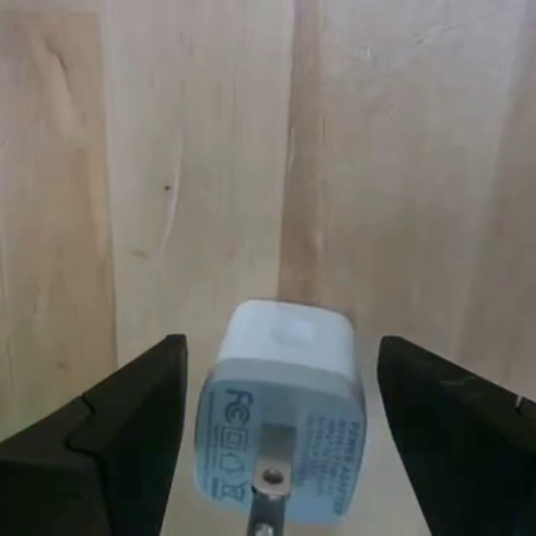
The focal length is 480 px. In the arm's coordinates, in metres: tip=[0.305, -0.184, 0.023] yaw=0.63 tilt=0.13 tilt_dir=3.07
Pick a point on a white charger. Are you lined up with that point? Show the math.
White charger: pixel (273, 410)
Spot straight below the gripper: (285, 356)
Offset right in the image ≈ -0.002 m
Offset up in the image ≈ -0.003 m
Image right, in the arm's axes = (cos(yaw), sin(yaw)) = (cos(0.63), sin(0.63)) = (0.808, 0.589)
Image up, in the arm's axes = (-sin(yaw), cos(yaw)) = (-0.589, 0.808)
Move = offset right · image right + offset up · image up = -0.002 · (0.808, 0.589) + (-0.003) · (-0.589, 0.808) = (0.000, -0.004) m
Goal = tip + move = (0.305, -0.184) + (0.000, -0.004) = (0.305, -0.188) m
Length of the move = √(0.000² + (-0.004)²) = 0.004 m
Lined up (within 0.02 m)? 0.004 < 0.02, so yes
